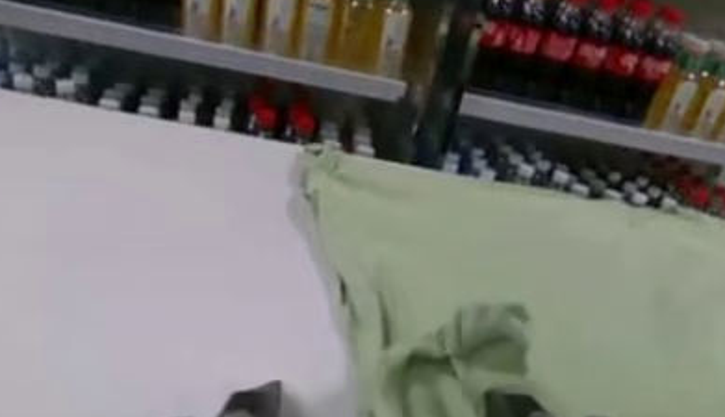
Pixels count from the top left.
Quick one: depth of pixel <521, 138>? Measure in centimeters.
149.7 cm.
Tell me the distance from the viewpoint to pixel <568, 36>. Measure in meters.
1.231 m.
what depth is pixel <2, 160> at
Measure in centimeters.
36.4 cm.
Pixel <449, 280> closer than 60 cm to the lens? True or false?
True.
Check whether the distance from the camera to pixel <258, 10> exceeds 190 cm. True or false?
False.
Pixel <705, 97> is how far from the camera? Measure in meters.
1.301 m.
